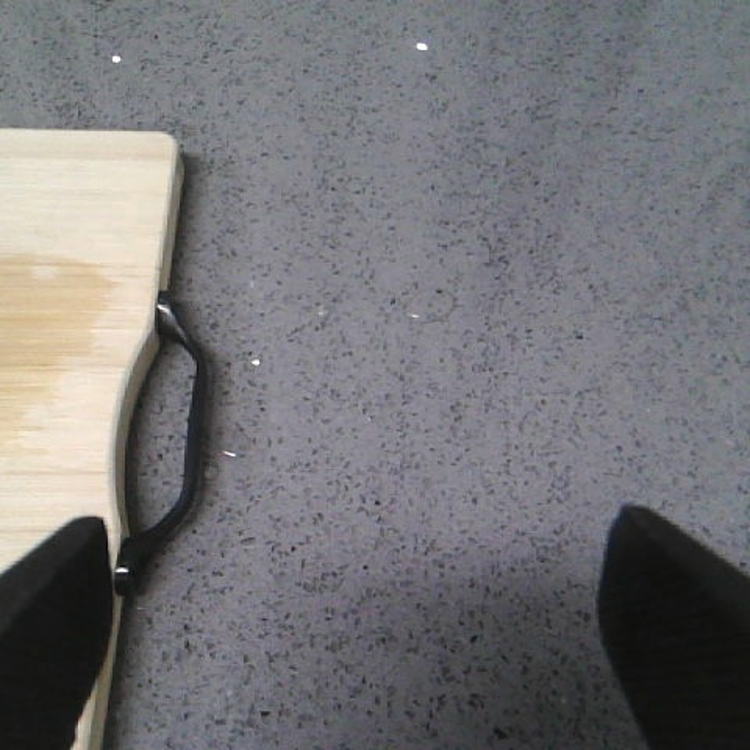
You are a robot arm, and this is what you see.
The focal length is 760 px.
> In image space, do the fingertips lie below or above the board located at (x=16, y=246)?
below
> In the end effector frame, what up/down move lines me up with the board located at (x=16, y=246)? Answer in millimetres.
up: 6 millimetres
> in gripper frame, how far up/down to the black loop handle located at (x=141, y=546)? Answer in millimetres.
down: 74 millimetres
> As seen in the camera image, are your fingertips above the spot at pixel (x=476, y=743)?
yep
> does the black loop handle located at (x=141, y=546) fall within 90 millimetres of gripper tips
nope
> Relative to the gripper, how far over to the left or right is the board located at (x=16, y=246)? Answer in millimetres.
left: 136 millimetres
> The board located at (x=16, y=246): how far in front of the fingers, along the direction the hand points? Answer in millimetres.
around 201 millimetres
